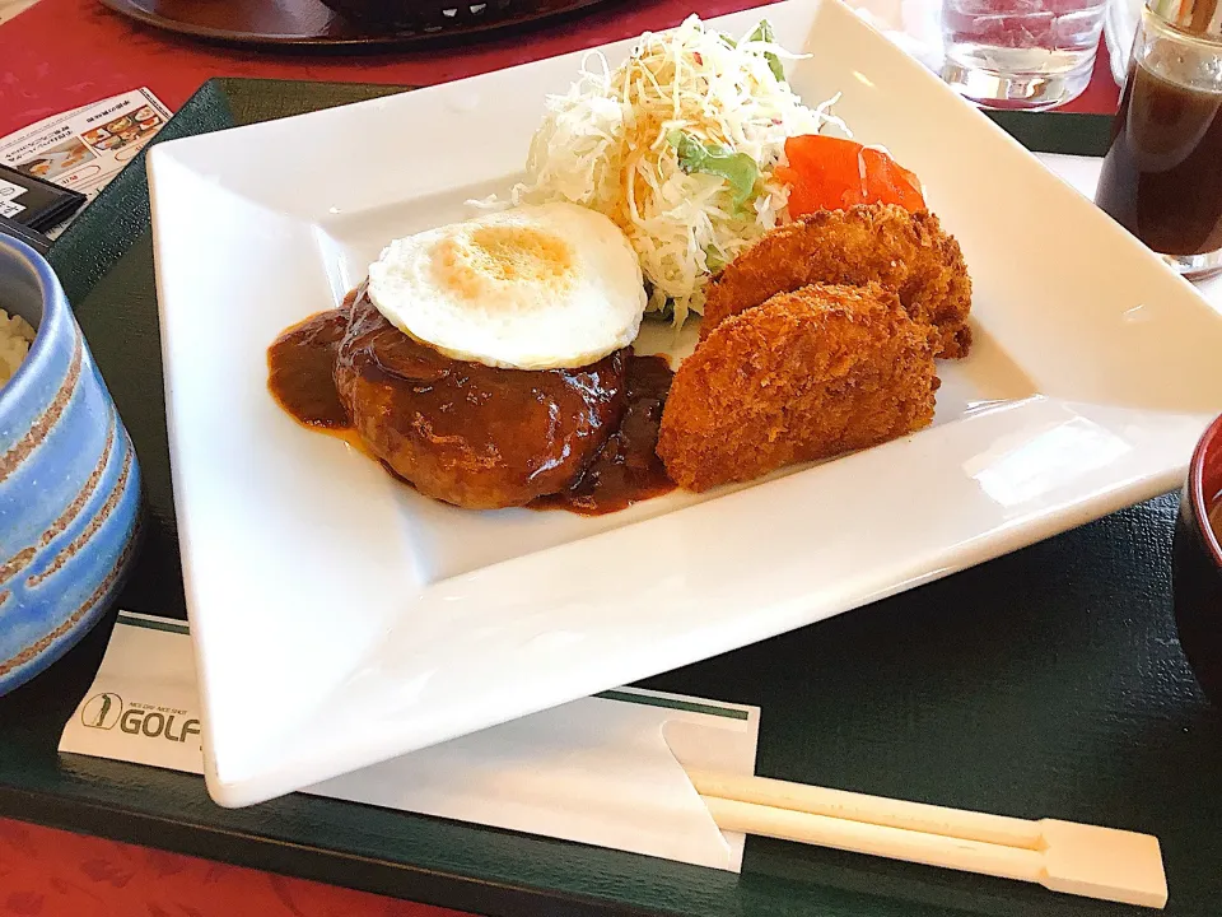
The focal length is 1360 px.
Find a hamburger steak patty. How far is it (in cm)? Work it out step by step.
Pixel: (472, 417)
Edge pixels: (335, 383), (600, 445)
Size in the image = sqrt((600 - 335)^2 + (445 - 383)^2) = 272 px
Actual size ≈ 7.4 cm
Distance = focal length * actual size / size in the image = 1360 * 7.4 / 272 = 37.0 cm
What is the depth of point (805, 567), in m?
0.328
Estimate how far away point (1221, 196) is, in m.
0.417
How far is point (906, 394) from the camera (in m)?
0.368
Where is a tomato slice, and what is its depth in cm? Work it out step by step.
Pixel: (844, 176)
Edge pixels: (778, 167), (919, 187)
Size in the image = sqrt((919 - 778)^2 + (187 - 167)^2) = 142 px
Actual size ≈ 4.6 cm
Distance = focal length * actual size / size in the image = 1360 * 4.6 / 142 = 44.1 cm
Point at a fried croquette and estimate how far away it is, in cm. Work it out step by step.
Pixel: (798, 385)
Edge pixels: (658, 438), (933, 331)
Size in the image = sqrt((933 - 658)^2 + (438 - 331)^2) = 295 px
Actual size ≈ 7.9 cm
Distance = focal length * actual size / size in the image = 1360 * 7.9 / 295 = 36.4 cm
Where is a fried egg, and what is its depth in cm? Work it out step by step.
Pixel: (516, 288)
Edge pixels: (368, 288), (643, 288)
Size in the image = 643 - 368 = 275 px
Actual size ≈ 8.0 cm
Distance = focal length * actual size / size in the image = 1360 * 8.0 / 275 = 39.6 cm
